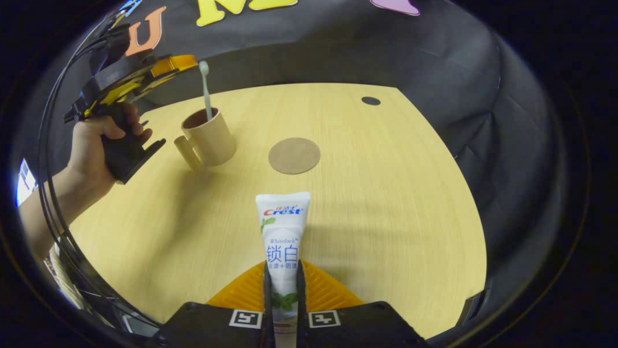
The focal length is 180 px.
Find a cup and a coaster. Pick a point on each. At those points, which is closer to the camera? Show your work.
Cup: pixel (207, 137), depth ~ 29.3 cm
Coaster: pixel (294, 155), depth ~ 34.4 cm
Compare the depths: 29.3 < 34.4
Closer: cup
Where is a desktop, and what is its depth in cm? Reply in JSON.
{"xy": [390, 200], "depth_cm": 26.0}
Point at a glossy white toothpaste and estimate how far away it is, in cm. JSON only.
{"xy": [282, 240], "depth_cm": 13.7}
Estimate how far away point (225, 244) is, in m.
0.248
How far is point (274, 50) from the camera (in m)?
0.466
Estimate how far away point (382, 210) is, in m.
0.251
